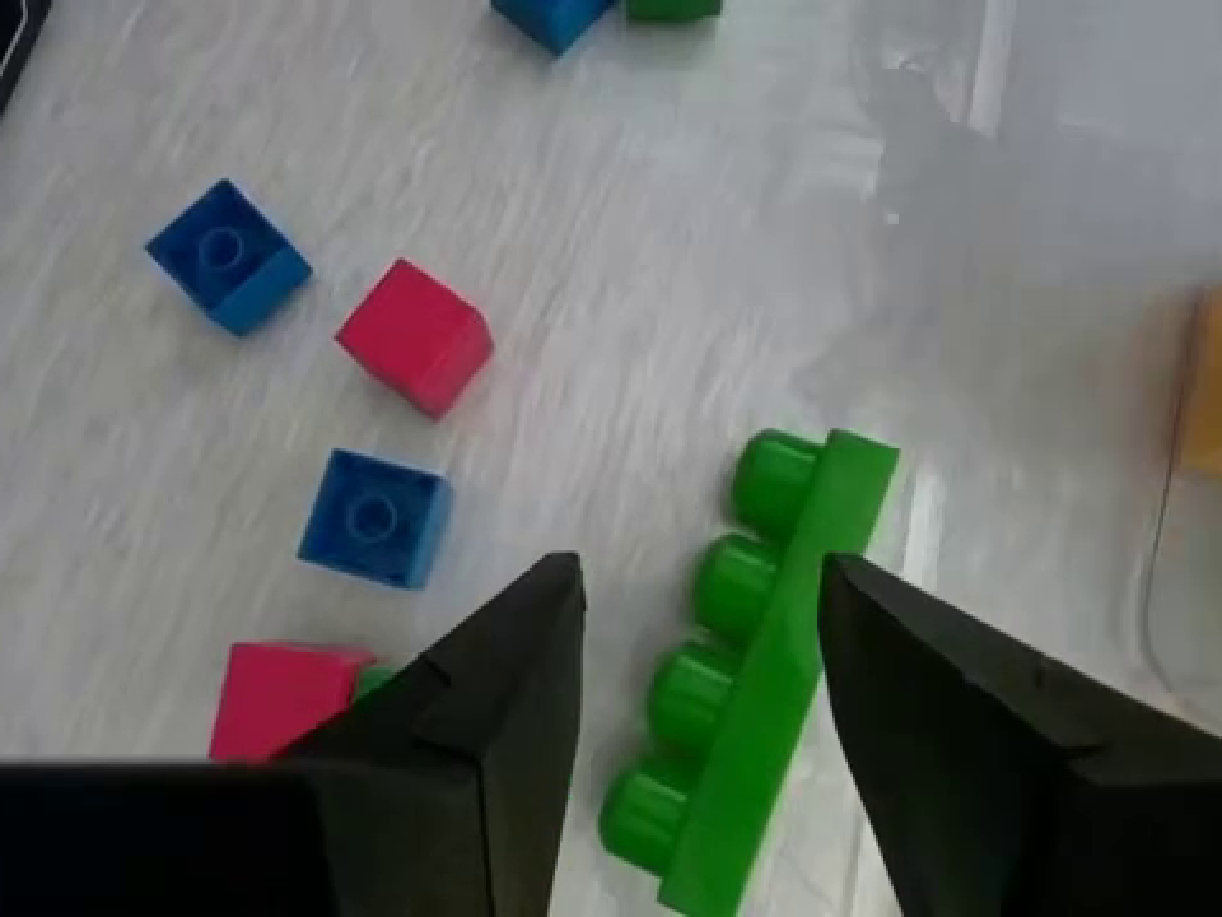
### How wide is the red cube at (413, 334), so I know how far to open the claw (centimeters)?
approx. 3.6 cm

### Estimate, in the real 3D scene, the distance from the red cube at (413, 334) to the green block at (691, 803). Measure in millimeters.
approx. 143 mm

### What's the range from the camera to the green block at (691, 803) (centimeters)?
approx. 20.5 cm

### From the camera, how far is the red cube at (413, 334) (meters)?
approx. 0.227 m

